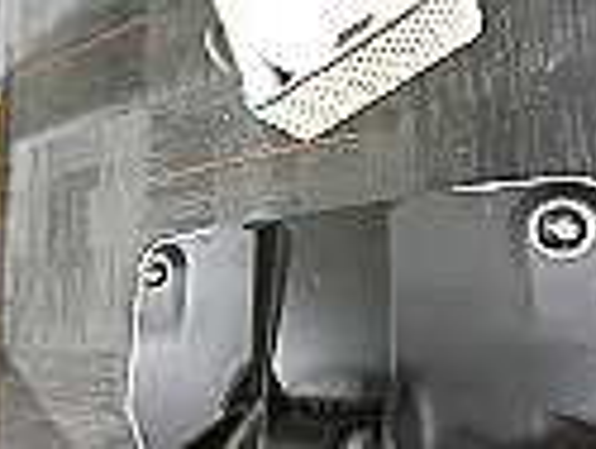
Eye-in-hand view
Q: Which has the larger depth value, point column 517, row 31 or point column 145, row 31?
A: point column 145, row 31
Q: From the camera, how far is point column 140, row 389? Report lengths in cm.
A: 62.2
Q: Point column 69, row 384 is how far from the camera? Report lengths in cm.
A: 118.7
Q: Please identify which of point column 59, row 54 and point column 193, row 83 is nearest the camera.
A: point column 193, row 83
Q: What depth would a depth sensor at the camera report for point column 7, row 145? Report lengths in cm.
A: 147.1
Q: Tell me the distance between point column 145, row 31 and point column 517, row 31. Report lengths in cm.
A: 93.0
